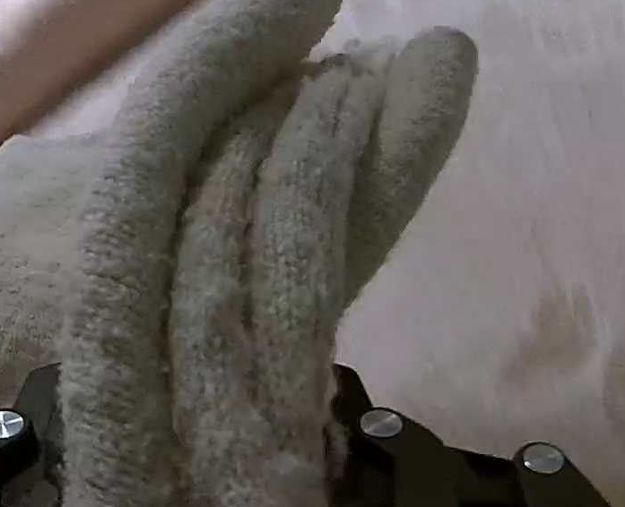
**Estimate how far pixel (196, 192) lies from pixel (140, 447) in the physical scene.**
about 43 mm

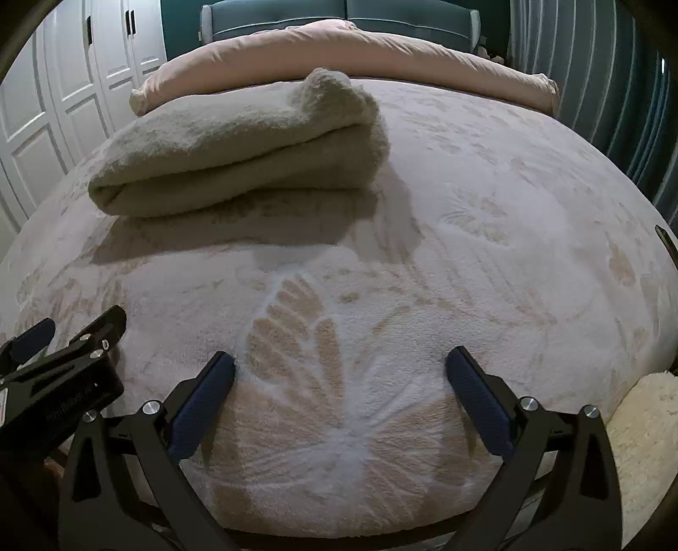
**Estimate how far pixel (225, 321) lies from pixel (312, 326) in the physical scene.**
about 40 mm

